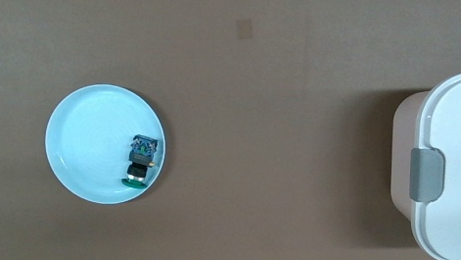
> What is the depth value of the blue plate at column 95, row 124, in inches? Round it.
Somewhere near 23 inches.
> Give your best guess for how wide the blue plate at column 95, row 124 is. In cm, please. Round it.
I'd put it at 18 centimetres.
